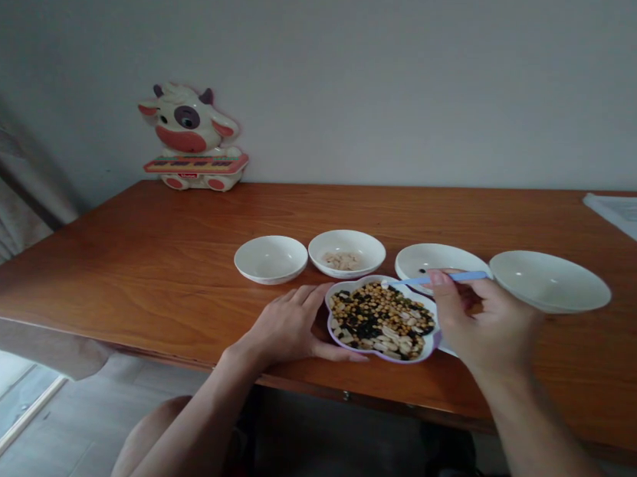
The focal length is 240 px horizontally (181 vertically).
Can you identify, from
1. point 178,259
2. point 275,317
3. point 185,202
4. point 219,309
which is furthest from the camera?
point 185,202

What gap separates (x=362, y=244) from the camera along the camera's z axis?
418mm

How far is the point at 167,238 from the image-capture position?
501 mm

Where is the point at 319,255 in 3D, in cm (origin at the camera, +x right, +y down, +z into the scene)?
(-0.1, 3.9, 41.4)

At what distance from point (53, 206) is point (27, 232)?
0.100 m

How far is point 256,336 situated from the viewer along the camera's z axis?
0.888 feet

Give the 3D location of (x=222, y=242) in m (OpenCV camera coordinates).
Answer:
(-0.209, 0.012, 0.489)

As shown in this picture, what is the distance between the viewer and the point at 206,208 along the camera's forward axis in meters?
0.615

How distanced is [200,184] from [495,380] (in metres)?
0.758

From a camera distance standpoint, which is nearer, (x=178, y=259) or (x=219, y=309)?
(x=219, y=309)

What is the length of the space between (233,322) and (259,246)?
0.162 metres

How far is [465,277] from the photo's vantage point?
0.844 ft

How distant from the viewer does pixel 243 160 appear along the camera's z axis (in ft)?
2.070

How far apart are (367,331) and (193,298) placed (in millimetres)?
276

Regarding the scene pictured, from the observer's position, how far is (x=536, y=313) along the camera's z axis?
0.724ft

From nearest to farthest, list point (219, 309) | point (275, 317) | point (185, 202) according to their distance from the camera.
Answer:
point (275, 317) < point (219, 309) < point (185, 202)

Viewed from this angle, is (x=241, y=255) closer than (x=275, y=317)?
No

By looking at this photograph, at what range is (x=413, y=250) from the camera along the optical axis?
0.385 m

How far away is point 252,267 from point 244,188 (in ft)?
1.390

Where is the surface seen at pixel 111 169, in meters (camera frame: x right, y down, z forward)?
(-0.682, -0.305, 0.701)

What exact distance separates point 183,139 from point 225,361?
65.5cm

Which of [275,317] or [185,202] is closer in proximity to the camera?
[275,317]

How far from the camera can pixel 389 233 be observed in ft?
1.683
